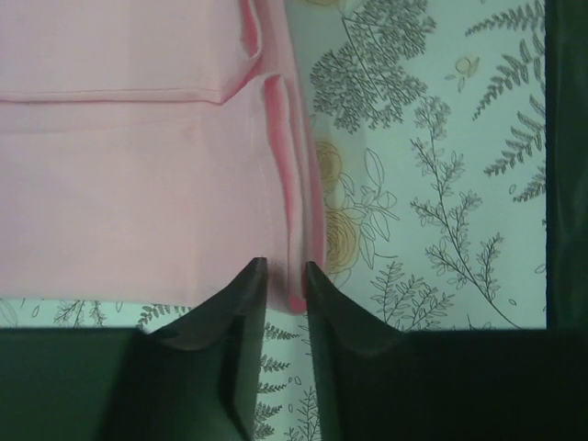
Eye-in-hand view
### To bring the pink cloth at (133, 201) to the floral cloth at (425, 94), should the robot move it toward the left or the right side of the image?
right

### In the direction the gripper is pointing, would moving 8 inches take the fingertips beyond the floral cloth at (425, 94)?
yes

### Which way, up or down in the image, would the floral cloth at (425, 94) have to slide to end up at the pink cloth at (133, 201)?
down

